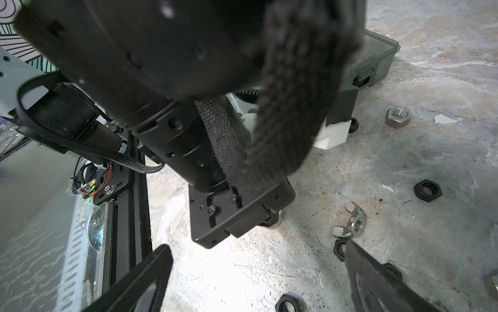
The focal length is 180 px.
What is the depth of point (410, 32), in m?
0.302
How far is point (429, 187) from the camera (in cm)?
17.9
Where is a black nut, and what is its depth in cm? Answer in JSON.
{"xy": [428, 189], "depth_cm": 17.9}
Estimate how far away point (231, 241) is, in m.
0.210
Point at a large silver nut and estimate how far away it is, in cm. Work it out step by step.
Pixel: (398, 115)
Edge pixels: (398, 106), (398, 128)
Apparent span = 128 − 106 = 22 px
Actual span ≈ 2.7 cm
Depth = focal length × actual span / apparent span = 180 × 2.7 / 22 = 22.1 cm
